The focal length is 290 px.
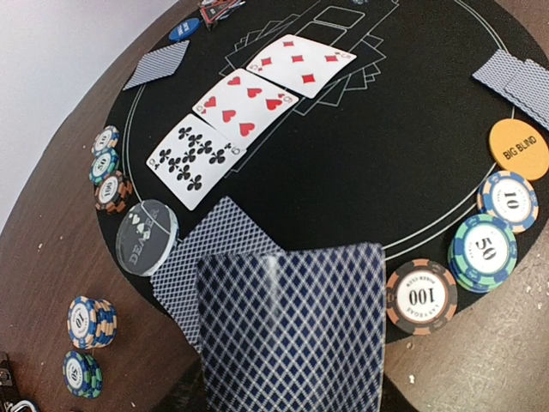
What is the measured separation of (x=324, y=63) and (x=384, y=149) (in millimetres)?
102

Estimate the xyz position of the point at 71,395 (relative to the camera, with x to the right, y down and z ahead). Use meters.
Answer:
(-0.198, 0.170, 0.185)

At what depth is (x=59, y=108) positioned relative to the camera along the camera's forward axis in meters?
0.353

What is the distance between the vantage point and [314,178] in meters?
0.186

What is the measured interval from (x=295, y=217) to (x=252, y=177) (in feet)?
0.150

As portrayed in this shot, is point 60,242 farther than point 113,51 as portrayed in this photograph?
No

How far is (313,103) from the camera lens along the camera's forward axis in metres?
0.210

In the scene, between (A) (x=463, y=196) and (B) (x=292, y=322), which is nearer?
(B) (x=292, y=322)

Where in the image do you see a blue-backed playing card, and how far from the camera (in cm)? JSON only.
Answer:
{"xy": [292, 336], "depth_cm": 5.9}

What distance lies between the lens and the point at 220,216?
0.193 metres

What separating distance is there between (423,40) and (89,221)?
1.186ft

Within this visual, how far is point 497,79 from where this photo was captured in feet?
0.550

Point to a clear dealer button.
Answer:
(147, 236)

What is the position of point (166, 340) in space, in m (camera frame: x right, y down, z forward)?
(-0.081, 0.088, 0.179)

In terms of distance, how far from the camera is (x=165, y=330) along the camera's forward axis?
0.596ft

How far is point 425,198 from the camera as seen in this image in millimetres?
159

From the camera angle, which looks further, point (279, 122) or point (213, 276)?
point (279, 122)

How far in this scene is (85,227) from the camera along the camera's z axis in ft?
0.814

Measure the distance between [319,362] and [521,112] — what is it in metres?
0.223
